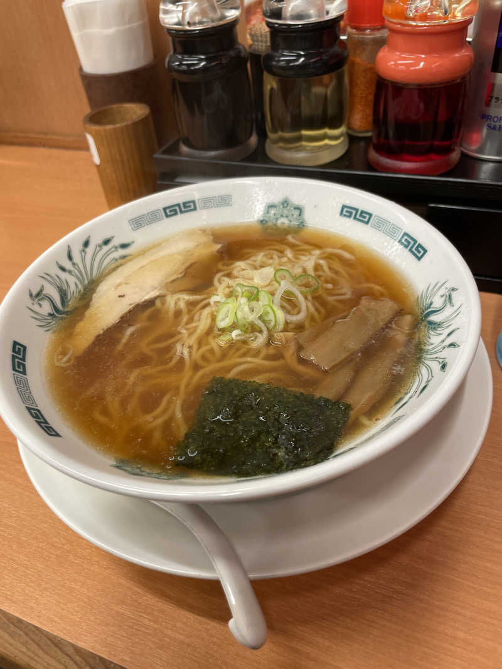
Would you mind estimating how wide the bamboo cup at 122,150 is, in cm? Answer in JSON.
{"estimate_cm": 4.4}
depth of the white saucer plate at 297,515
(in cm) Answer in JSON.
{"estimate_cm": 26.8}
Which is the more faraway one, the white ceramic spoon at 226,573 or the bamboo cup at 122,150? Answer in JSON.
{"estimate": "bamboo cup"}
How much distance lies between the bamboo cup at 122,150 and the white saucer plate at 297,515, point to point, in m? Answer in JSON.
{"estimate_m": 0.286}
